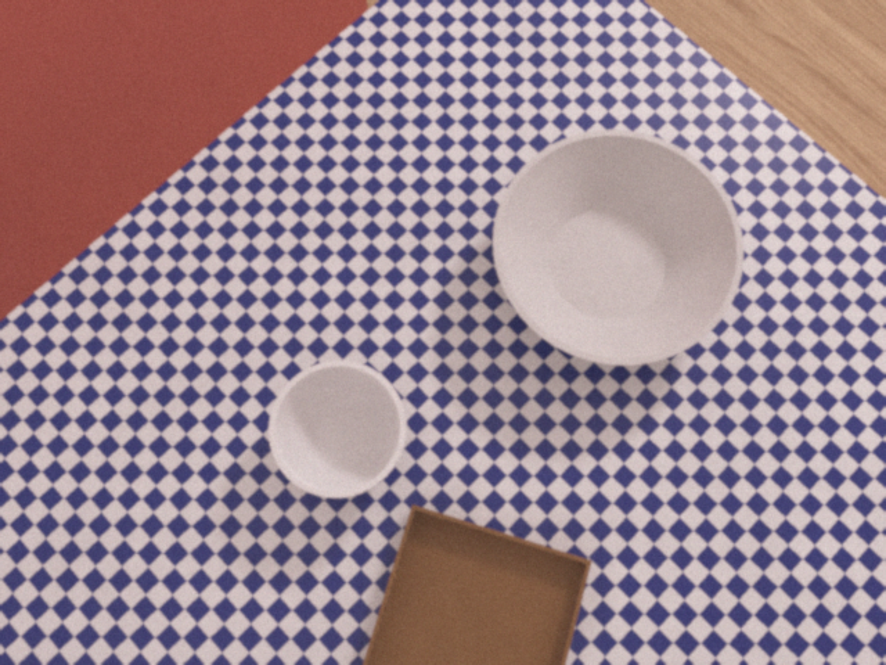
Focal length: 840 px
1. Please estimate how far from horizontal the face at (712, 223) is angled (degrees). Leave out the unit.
48
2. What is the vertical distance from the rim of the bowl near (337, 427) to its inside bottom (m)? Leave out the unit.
0.041
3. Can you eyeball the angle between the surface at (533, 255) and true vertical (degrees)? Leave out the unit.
44
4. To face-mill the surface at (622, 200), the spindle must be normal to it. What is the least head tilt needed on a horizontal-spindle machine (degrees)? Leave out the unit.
45
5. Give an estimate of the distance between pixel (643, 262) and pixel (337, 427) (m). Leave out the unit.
0.242
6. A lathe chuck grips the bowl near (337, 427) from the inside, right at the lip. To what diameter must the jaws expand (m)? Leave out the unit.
0.079
